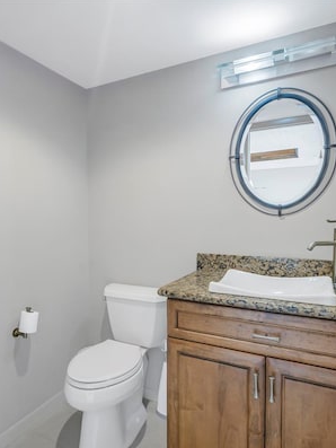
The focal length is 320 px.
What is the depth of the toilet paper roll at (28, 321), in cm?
172.9
